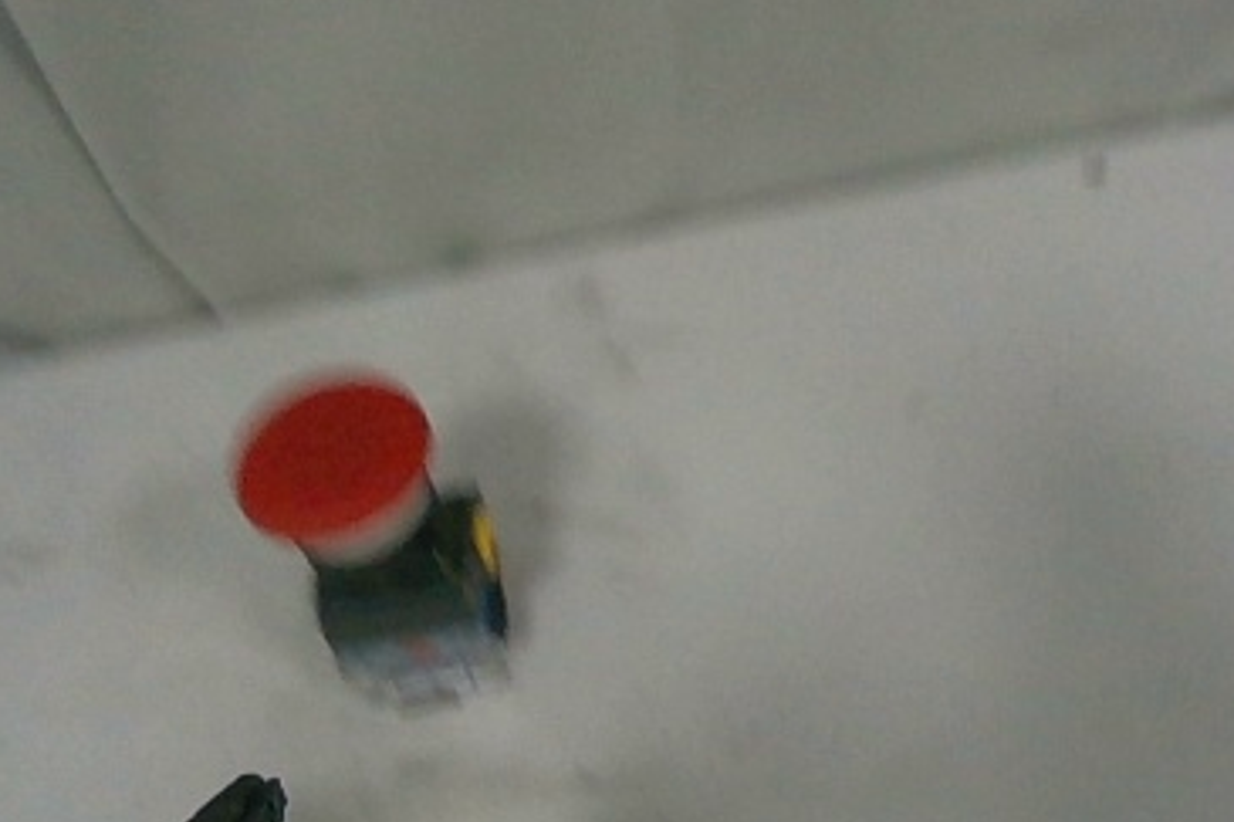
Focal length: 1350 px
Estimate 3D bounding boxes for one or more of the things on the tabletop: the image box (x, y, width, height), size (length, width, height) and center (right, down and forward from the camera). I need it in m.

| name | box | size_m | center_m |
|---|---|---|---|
| bottle with red cap | [237, 375, 270, 329] | [0.037, 0.030, 0.076] | [-0.043, 0.030, 0.272] |

